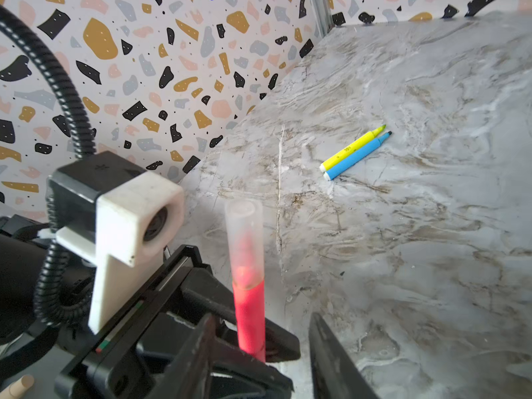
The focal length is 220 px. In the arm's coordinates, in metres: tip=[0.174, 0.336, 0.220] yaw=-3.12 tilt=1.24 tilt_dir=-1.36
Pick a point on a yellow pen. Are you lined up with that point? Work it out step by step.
Yellow pen: at (351, 149)
Where the gripper would land if lowered straight down: (301, 347)
Gap right in the image ≈ 0.077 m
Gap up in the image ≈ 0.275 m
Image right, in the arm's axes = (cos(yaw), sin(yaw)) = (cos(-3.12), sin(-3.12)) = (-1.000, -0.022)
Image up, in the arm's axes = (-sin(yaw), cos(yaw)) = (0.022, -1.000)
Move = gap right · image right + gap up · image up = 0.077 · (-1.000, -0.022) + 0.275 · (0.022, -1.000) = (-0.071, -0.277) m
Target = tip + move = (0.174, 0.336) + (-0.071, -0.277) = (0.103, 0.059) m
Length of the move = √((-0.071)² + (-0.277)²) = 0.286 m
Lined up (within 0.02 m)? 0.286 ≥ 0.02, so no
